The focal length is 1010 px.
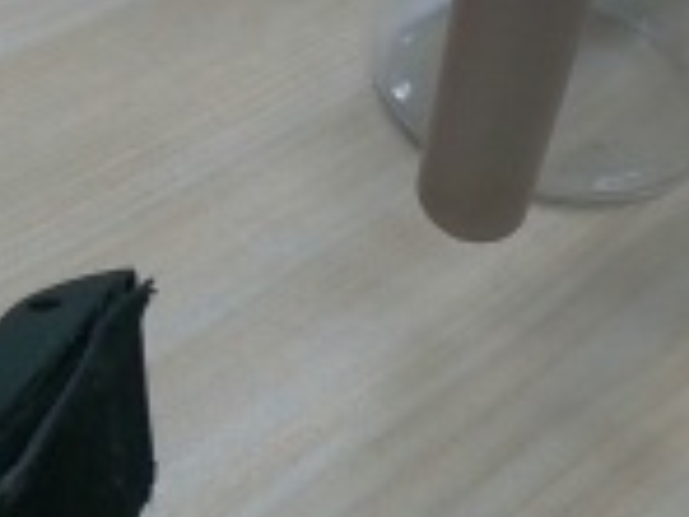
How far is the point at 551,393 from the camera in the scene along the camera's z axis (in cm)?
16.8

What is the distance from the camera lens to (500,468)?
0.159 meters

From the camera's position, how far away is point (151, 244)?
0.184m

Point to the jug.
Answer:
(593,48)

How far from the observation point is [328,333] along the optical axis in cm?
17.4

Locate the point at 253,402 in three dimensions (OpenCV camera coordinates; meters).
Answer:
(-0.014, 0.023, 0.164)

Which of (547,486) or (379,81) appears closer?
(547,486)

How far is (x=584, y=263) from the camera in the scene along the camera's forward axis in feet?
0.617

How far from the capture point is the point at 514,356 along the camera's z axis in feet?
0.568

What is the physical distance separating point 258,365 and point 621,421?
0.061 m

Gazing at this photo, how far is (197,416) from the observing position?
161 millimetres

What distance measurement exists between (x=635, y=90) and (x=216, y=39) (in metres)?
0.094

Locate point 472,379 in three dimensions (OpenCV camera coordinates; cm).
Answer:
(2.2, 2.0, 16.9)

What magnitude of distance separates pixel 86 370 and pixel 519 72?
76 millimetres

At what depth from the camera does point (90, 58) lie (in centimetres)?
21.6

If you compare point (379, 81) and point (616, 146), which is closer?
point (616, 146)

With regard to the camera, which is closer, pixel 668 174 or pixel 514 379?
pixel 514 379

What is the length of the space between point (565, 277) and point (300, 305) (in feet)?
0.162
